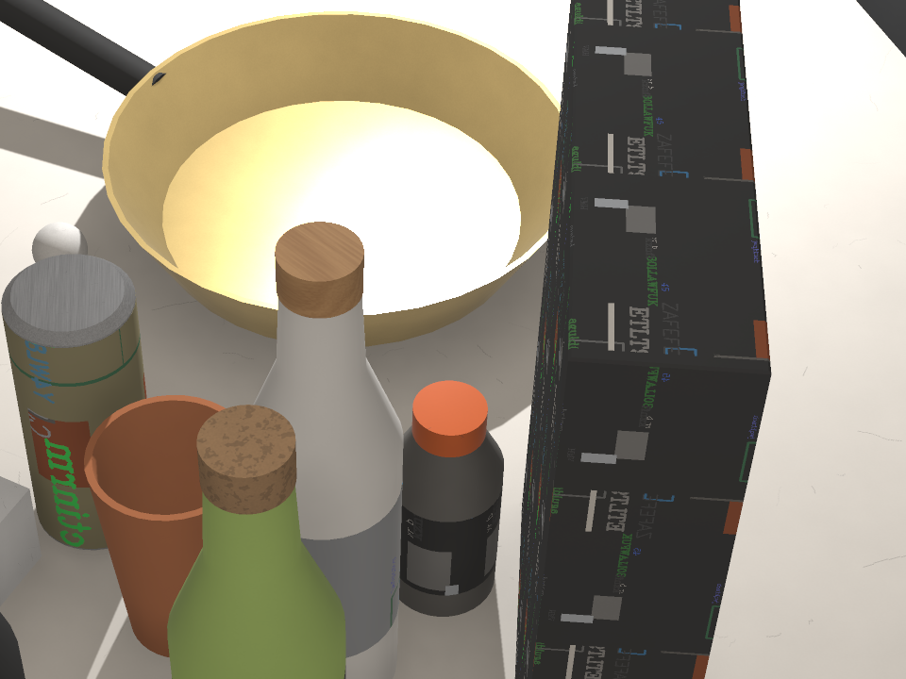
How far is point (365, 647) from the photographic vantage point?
2.521 feet

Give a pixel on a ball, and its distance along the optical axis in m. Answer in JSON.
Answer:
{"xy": [58, 241], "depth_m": 0.954}

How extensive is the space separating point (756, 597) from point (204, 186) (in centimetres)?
36.9

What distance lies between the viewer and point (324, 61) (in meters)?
1.069

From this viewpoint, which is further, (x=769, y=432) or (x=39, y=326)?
(x=769, y=432)

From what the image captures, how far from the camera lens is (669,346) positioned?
1.736ft

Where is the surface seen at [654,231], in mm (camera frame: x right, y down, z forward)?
(58, -31, 562)

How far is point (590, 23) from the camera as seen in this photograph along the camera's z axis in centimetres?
63.4

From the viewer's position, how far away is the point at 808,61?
1124 mm

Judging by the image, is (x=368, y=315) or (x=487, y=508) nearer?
(x=487, y=508)

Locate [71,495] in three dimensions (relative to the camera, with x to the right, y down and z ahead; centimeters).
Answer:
(-16.1, 6.6, 82.1)

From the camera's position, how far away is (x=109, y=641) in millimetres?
817

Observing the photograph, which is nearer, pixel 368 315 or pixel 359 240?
pixel 359 240

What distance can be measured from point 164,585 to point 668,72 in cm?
29.9

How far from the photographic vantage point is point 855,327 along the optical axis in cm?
96.9

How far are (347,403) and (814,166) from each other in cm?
45.6

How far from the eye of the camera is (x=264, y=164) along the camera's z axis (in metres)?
1.034

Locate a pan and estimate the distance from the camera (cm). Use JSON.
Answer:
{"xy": [324, 149], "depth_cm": 104.5}

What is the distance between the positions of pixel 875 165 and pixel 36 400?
49.9 centimetres
